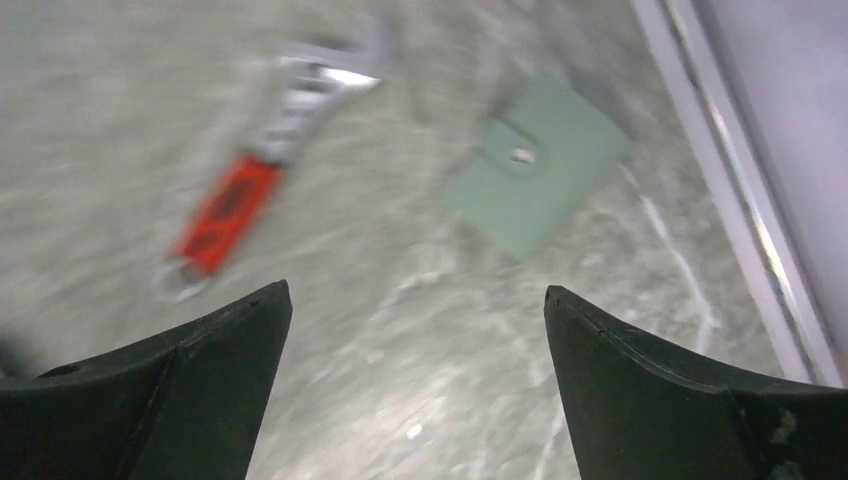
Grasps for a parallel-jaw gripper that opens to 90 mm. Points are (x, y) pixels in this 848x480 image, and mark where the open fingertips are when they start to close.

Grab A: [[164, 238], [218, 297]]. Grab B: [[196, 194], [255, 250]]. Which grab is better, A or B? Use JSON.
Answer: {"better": "B", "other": "slips"}

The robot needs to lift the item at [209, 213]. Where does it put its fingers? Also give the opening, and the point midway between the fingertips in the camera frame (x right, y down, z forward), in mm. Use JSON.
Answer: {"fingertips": [[203, 190], [258, 238]], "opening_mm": 60, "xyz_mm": [-160, -19, 343]}

